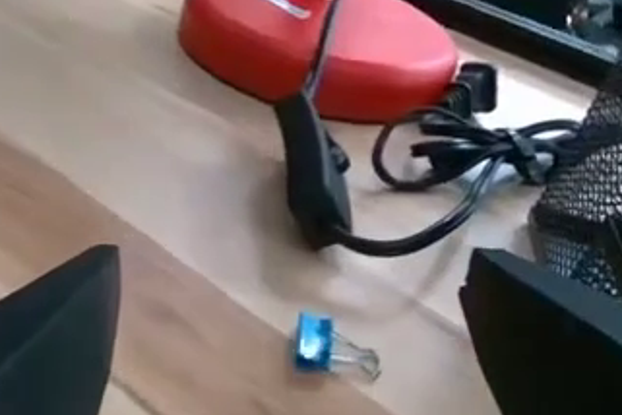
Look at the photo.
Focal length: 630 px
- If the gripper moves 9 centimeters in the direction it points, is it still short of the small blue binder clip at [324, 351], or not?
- nope
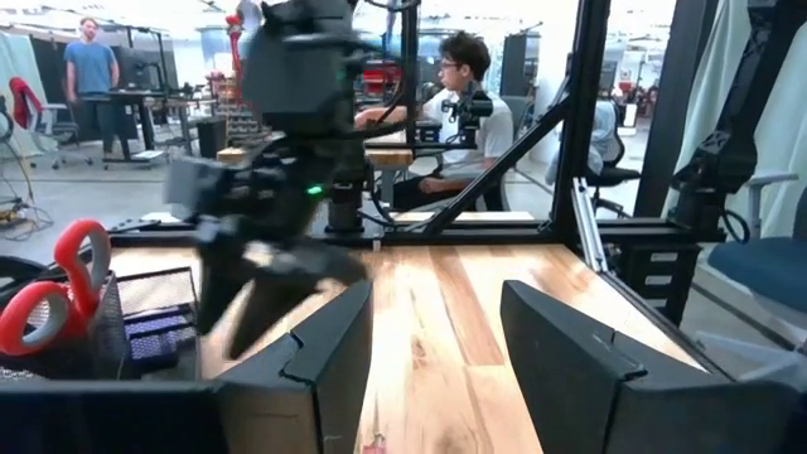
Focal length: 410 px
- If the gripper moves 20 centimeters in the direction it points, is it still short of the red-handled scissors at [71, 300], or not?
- nope
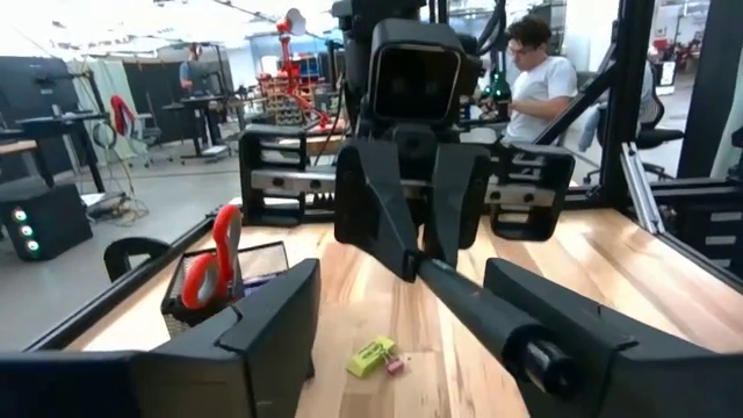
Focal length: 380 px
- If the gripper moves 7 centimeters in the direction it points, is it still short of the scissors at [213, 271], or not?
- yep
